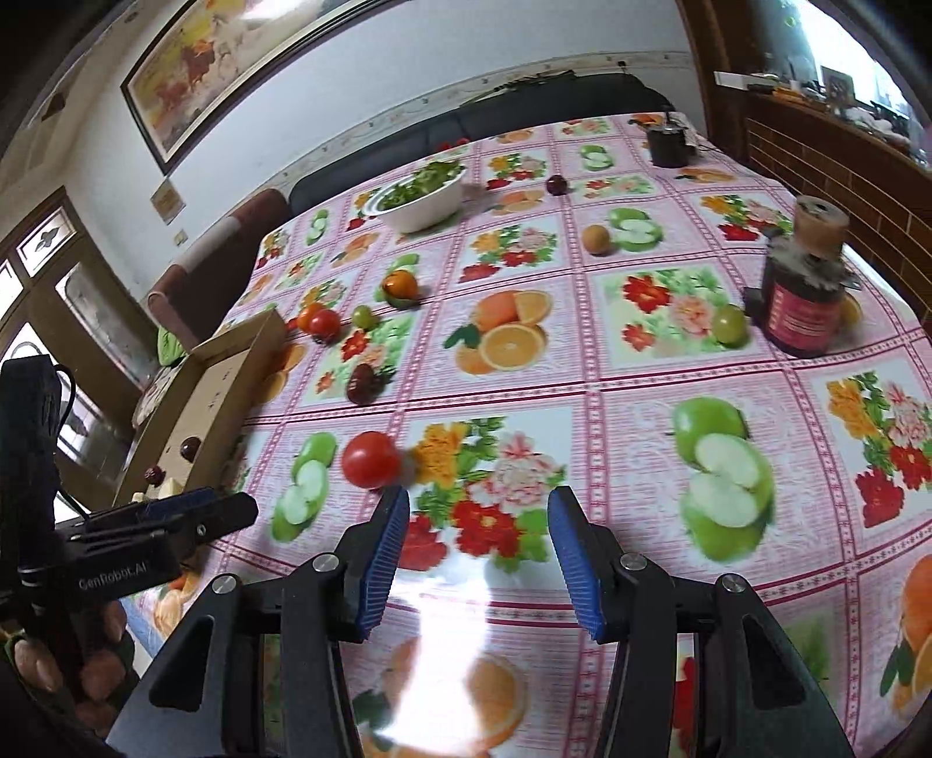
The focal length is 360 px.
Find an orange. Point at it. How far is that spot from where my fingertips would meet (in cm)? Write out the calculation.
Where the fingertips would meet: pixel (478, 500), depth ≈ 12.9 cm
Orange: pixel (512, 346), depth ≈ 23.6 cm
Ahead = object depth - fingertip depth = 23.6 - 12.9 = 10.7 cm
Right of the fingertips ≈ 2.4 cm
Down from the fingertips ≈ -7.3 cm
Total distance = sqrt(ahead^2 + right^2 + down^2) = sqrt(10.7^2 + 2.4^2 + (-7.3)^2) = 13.2 cm
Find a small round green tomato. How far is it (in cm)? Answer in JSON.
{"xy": [729, 325], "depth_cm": 16.7}
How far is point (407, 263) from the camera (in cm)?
37.7
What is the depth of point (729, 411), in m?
0.15
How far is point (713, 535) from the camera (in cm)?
11.7
